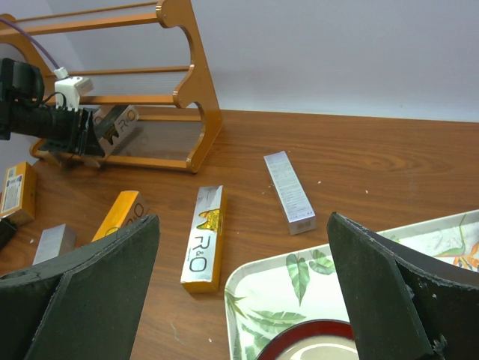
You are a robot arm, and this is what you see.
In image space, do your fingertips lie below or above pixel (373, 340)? Above
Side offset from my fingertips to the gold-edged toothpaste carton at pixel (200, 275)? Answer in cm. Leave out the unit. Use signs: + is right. -6.4
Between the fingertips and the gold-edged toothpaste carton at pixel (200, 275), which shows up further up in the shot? The fingertips
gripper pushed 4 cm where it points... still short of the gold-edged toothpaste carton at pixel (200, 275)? Yes
